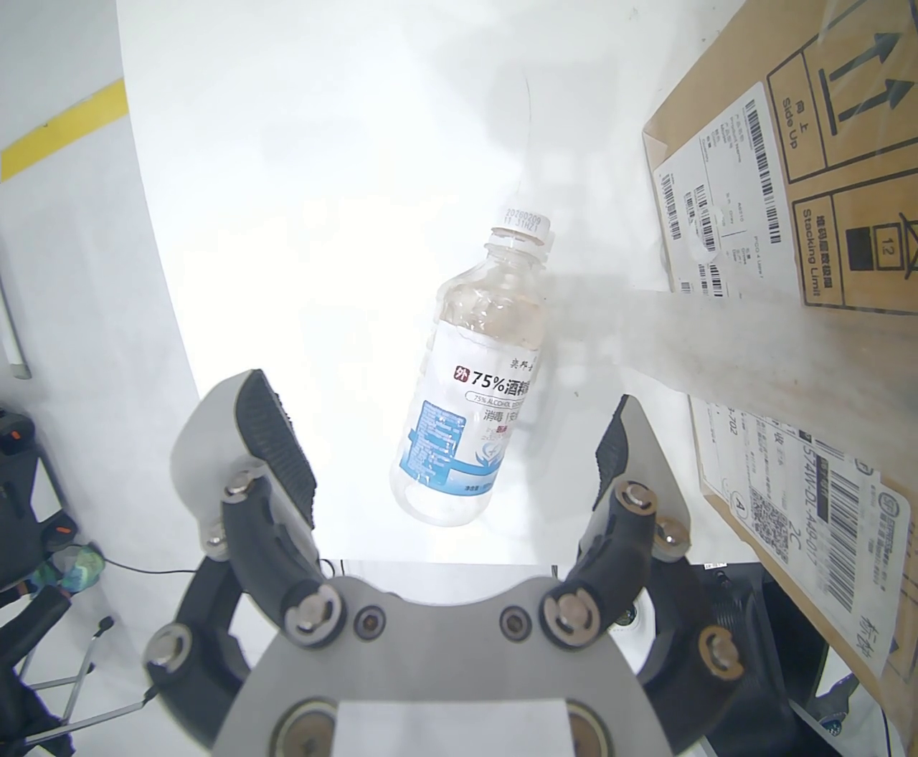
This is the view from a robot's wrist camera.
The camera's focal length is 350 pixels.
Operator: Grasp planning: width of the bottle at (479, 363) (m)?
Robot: Close to 0.057 m.
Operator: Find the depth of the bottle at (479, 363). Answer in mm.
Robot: 169 mm.
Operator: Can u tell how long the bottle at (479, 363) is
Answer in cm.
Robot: Looks like 17.3 cm.
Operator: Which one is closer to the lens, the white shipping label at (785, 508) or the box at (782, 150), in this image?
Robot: Looks like the box.
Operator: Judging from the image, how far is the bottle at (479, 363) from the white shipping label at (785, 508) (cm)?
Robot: 14.7 cm
